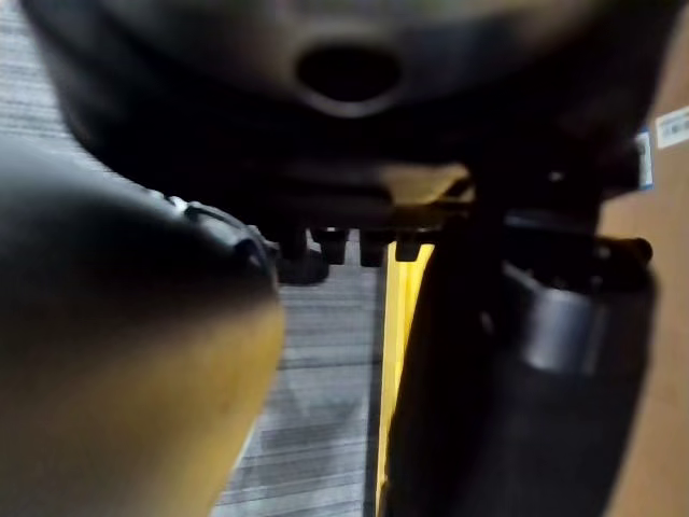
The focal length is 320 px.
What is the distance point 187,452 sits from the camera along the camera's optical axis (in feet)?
0.19

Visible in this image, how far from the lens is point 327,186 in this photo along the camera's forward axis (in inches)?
2.40

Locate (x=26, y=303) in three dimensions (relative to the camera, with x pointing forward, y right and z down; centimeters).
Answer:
(4.5, -4.6, 0.3)

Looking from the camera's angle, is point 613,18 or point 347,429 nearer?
point 613,18

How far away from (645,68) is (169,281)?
0.260ft

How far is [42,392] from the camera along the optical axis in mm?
41

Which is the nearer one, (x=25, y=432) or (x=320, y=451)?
(x=25, y=432)

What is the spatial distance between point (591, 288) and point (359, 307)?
24.23 inches

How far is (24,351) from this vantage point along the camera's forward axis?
0.135 ft

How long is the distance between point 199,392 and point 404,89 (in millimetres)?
65

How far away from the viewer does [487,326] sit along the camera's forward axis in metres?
0.04

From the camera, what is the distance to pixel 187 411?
2.36 inches

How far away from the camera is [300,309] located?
61.8 cm

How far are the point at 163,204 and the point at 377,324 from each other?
59.5cm

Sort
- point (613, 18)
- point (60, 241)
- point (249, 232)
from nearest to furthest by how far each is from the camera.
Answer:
point (613, 18) → point (60, 241) → point (249, 232)

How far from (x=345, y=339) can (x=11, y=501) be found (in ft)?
2.02

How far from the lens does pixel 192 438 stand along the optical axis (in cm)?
6.0

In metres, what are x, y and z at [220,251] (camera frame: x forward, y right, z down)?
(0.084, -0.036, -0.007)

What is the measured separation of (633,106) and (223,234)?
8.8 centimetres

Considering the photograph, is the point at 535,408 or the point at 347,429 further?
the point at 347,429

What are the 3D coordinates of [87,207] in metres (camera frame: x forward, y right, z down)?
(0.063, -0.053, -0.014)

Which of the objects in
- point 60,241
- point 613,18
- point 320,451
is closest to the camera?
point 613,18

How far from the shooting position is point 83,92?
0.05m
